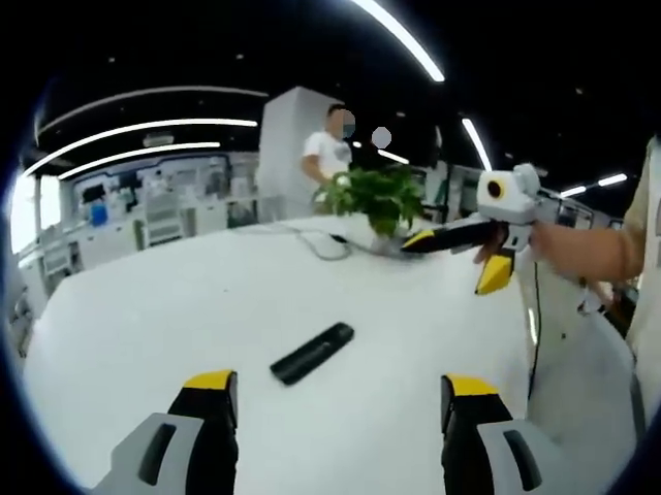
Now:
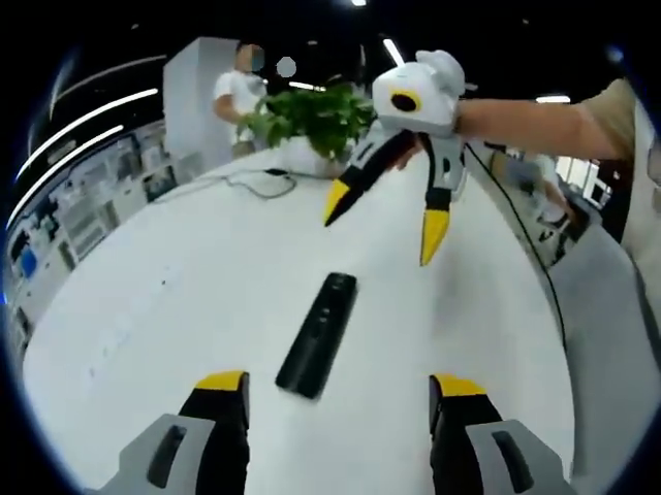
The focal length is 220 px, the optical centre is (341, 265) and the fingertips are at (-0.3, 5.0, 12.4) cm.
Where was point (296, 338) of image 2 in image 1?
[297, 350]
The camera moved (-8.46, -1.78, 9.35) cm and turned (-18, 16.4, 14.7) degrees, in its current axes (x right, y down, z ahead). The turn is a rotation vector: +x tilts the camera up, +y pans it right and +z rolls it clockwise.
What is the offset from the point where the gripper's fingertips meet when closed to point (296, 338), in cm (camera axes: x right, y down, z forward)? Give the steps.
Same point in image 1: (297, 350)
Lens distortion: small
With the camera's turn undone = (297, 350) rotated by (18, -16.4, -14.7) degrees = (248, 298)
Shift in x = 248 − 296 = -48 px
Pixels from centre = 248 − 341 = -93 px
Depth = (focal length × move right − pixels from centre × move ahead) / shift = (220 × (-8.46) − (-93) × 9.35) / (-48) = (-1861.2 − (-869.55)) / (-48) = -991.65 / (-48) = 20.7 cm
Right of the camera ≈ -4.4 cm
Down from the camera ≈ 7.3 cm
From the fingertips = (right, down, depth) − fingertips = (-4.4, 7.3, 20.7) − (-0.3, 5.0, 12.4) = (-4.1, 2.3, 8.3) cm
If I closed now, would that point be between the fingertips? no
